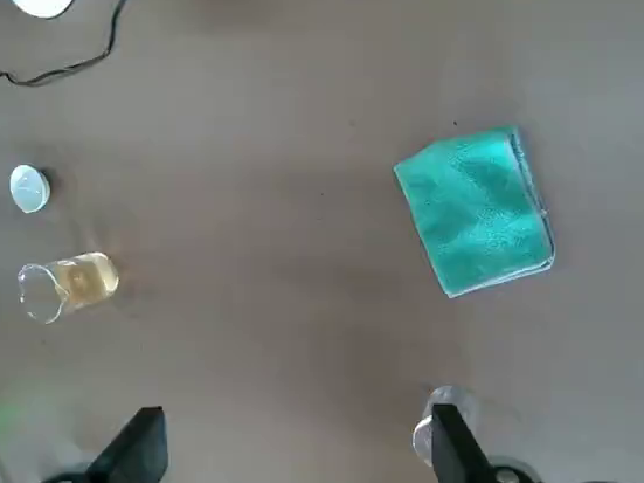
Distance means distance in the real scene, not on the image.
### I'm wondering how far the point at [450, 99] is from the point at [568, 360].
28.0 cm

### what depth is the point at [54, 387] at
75.5 cm

### how far away is the point at [450, 99] from the camera in this shot
43.5 cm

### Estimate the camera's range to the point at [517, 186].
41.2 cm

### Camera distance of the point at [636, 380]?
41.7 cm

